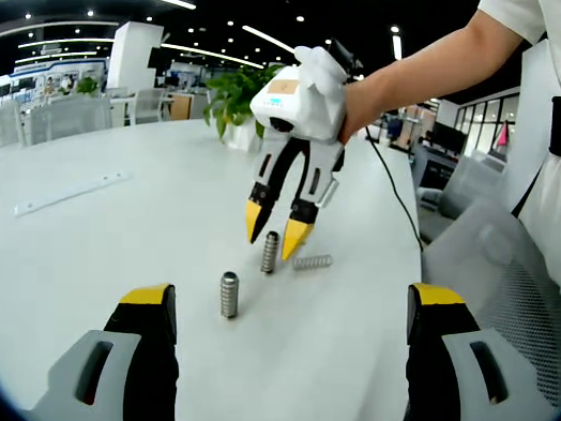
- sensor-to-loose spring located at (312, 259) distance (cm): 30.5
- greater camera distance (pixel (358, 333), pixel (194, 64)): pixel (194, 64)
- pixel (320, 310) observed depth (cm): 23.3
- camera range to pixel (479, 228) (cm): 25.0
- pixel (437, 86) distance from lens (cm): 19.7
